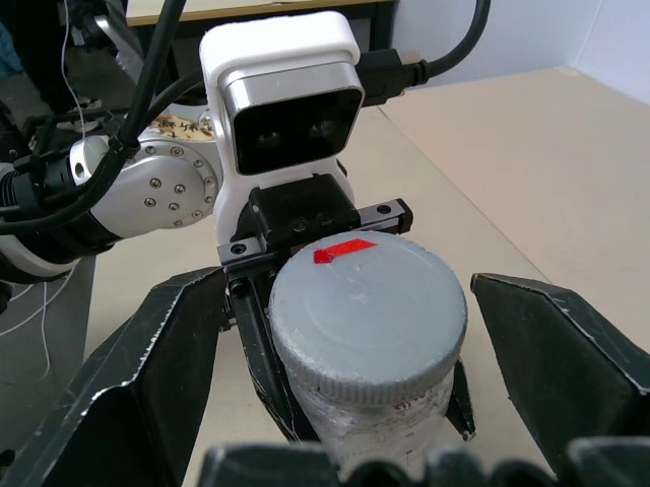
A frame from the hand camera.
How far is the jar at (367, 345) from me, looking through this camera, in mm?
88 millimetres
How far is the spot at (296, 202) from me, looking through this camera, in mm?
151 millimetres
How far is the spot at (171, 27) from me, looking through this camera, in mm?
121 millimetres
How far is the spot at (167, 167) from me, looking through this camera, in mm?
203 millimetres
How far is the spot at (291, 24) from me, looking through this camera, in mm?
114 millimetres
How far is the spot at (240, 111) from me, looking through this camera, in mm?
110 millimetres
